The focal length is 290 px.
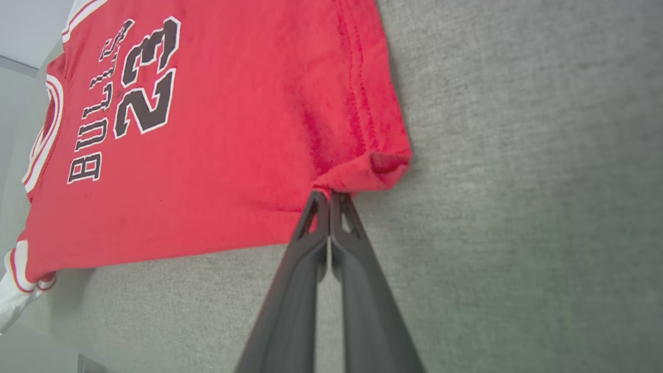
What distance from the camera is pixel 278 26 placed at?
16.0 cm

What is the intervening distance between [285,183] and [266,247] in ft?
0.126

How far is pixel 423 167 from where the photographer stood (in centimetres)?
11.6

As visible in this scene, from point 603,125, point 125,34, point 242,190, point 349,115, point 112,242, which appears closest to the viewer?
point 603,125

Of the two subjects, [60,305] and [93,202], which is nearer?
[93,202]

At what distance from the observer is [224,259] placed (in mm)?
168

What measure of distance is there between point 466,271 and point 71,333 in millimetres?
355

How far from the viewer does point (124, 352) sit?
0.216 m

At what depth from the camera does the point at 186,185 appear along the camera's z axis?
7.09 inches

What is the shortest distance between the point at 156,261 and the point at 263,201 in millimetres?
112

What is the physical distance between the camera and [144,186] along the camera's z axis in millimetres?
200

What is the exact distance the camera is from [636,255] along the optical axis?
8.6cm

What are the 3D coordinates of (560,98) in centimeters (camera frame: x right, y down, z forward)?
(7.9, -3.1, 9.7)

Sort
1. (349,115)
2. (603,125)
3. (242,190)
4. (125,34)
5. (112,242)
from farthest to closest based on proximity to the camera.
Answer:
(125,34)
(112,242)
(242,190)
(349,115)
(603,125)

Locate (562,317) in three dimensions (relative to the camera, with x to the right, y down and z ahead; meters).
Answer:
(0.077, 0.044, 0.095)

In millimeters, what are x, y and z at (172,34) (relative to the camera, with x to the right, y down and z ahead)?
(-125, -120, 216)

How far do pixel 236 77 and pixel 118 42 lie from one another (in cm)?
18.9

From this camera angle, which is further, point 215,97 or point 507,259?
point 215,97

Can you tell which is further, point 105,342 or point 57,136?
point 57,136

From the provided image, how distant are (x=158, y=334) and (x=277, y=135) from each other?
165 mm

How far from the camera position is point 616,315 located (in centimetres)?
8.8

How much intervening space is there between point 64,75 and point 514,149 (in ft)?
1.569

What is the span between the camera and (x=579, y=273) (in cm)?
9.3
